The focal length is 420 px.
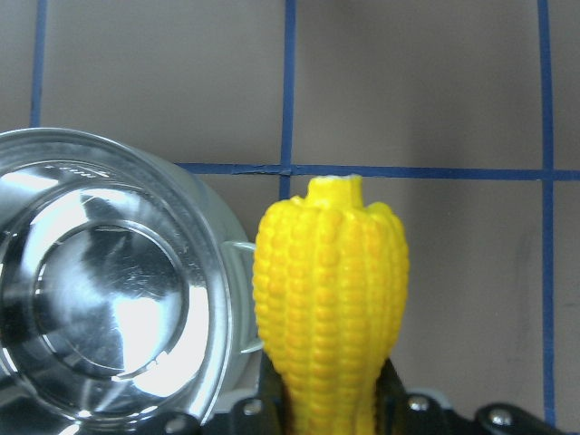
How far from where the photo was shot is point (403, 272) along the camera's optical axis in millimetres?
136

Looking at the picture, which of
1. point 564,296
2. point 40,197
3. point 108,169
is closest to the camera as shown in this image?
point 108,169

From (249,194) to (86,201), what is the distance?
141mm

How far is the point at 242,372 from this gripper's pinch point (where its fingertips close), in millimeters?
145

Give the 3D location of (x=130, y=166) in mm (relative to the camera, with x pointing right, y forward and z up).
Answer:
(-109, 284, 35)

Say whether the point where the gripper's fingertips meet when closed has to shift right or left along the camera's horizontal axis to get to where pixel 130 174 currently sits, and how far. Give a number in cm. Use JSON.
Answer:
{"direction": "left", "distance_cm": 12.3}

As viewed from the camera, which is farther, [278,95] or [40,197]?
[278,95]

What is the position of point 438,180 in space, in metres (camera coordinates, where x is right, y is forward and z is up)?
(0.138, 0.399, 0.035)

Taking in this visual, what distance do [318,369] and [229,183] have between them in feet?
0.97

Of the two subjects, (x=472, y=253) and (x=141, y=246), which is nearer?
(x=141, y=246)

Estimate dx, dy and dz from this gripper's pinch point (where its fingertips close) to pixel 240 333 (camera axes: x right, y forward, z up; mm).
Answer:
(-44, 106, -16)

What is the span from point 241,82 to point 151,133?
101 millimetres

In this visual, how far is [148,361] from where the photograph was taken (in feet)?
1.14

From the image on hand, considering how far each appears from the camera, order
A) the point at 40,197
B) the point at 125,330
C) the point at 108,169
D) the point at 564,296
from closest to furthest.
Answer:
the point at 108,169 → the point at 40,197 → the point at 125,330 → the point at 564,296

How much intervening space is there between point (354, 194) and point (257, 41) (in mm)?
324

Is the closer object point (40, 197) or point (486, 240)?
point (40, 197)

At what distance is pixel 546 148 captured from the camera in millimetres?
397

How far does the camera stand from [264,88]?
411 millimetres

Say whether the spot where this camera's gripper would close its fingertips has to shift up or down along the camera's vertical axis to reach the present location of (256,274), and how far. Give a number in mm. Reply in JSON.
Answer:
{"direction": "up", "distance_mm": 38}

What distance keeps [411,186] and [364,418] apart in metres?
0.29

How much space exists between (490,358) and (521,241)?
0.368 feet

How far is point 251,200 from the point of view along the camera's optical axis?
0.41 metres

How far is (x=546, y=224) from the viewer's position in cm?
39.3

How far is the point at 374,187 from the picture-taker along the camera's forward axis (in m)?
0.40

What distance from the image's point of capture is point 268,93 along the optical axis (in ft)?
1.35

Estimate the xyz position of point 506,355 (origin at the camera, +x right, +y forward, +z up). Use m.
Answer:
(0.197, 0.387, -0.127)

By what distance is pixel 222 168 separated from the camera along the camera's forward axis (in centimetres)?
40.9
